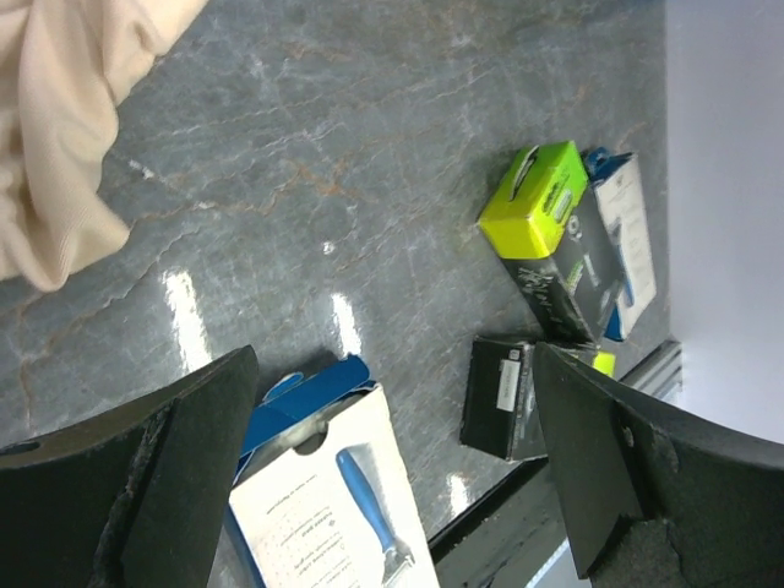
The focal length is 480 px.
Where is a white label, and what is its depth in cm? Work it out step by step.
Pixel: (510, 368)
Opposite edges: (505, 409), (511, 362)
Size in the image = √((511 - 505)² + (409 - 362)²) = 47 px
Physical size ≈ 3.9 cm
Depth = focal length · physical size / size in the image = 480 · 3.9 / 47 = 39.8 cm
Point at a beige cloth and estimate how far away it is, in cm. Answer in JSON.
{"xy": [75, 55], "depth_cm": 19.2}
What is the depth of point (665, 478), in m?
0.07
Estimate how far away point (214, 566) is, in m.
0.28
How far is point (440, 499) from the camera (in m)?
0.41
